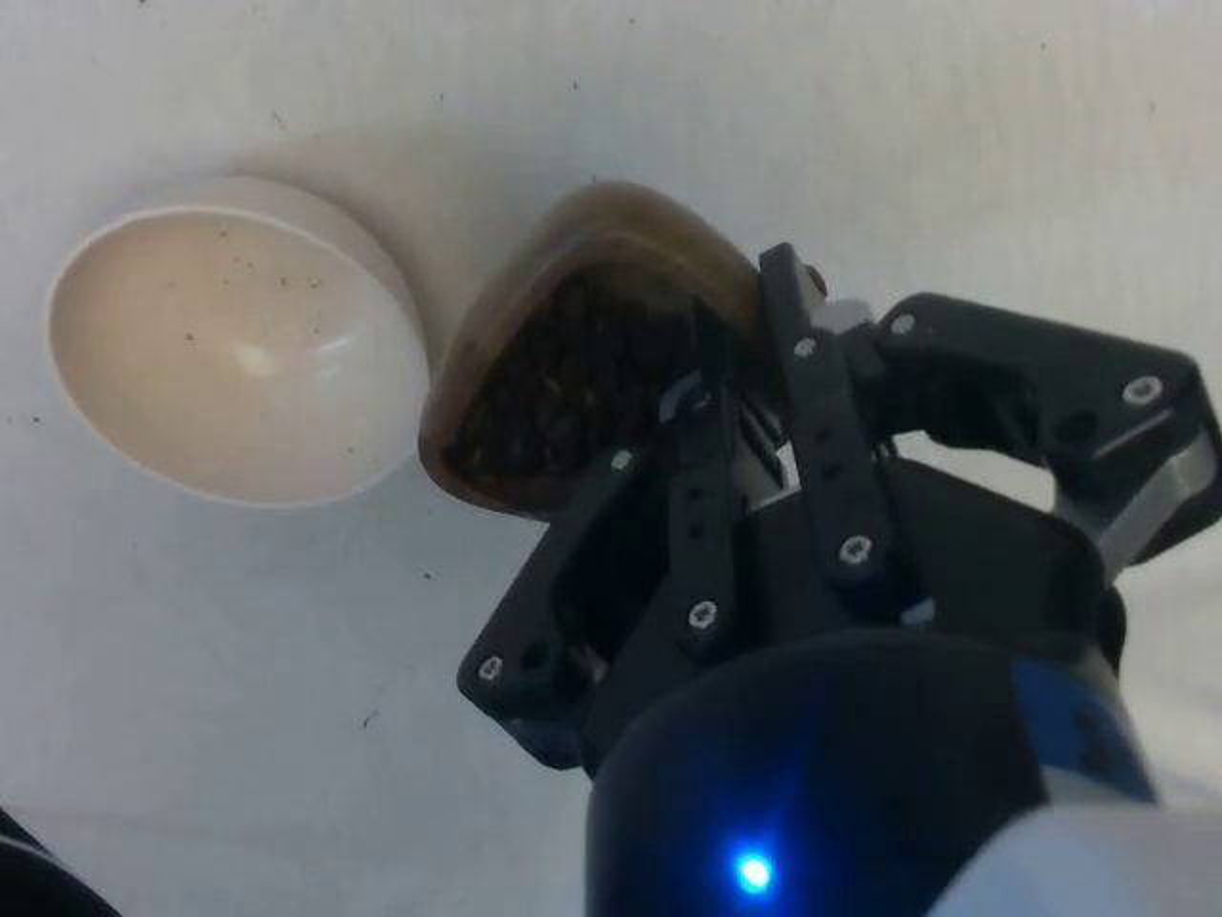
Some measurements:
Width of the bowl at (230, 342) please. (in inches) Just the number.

4.6

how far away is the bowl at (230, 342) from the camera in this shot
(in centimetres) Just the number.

42.0

